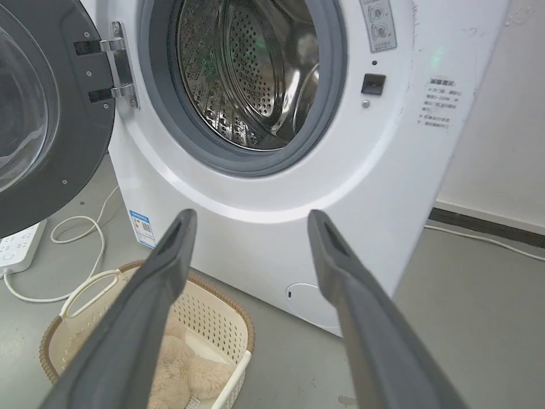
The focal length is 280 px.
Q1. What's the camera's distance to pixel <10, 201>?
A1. 40.4 cm

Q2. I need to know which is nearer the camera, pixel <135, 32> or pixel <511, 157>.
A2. pixel <135, 32>

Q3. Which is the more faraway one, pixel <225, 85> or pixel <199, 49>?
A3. pixel <225, 85>

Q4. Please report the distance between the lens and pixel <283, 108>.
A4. 76.8 cm

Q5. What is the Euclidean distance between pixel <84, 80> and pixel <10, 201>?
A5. 23.1 cm

